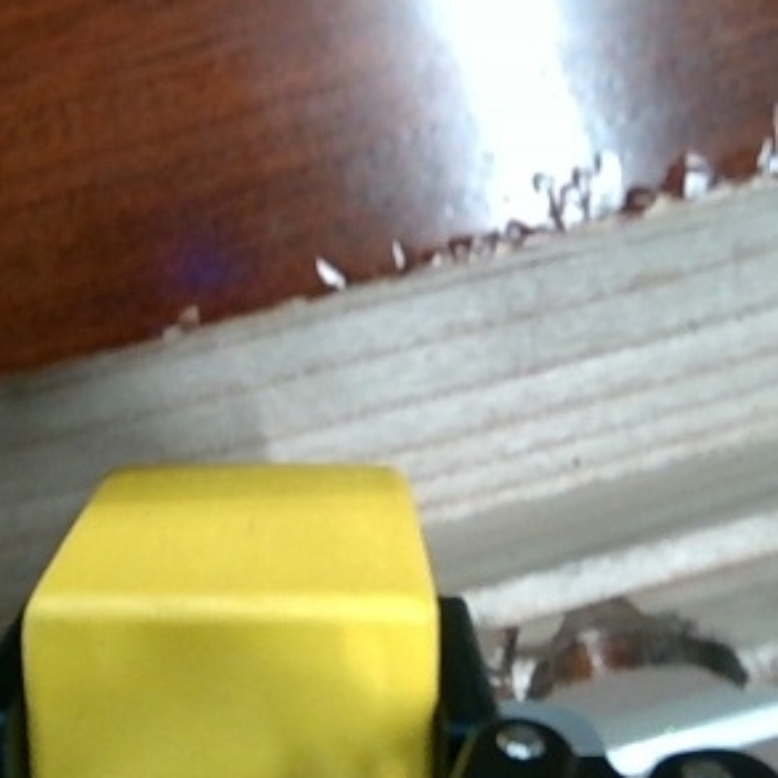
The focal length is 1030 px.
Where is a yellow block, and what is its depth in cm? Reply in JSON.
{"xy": [229, 630], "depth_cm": 12.3}
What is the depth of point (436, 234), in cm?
14.9
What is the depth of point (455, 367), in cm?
24.0
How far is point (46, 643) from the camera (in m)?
0.123
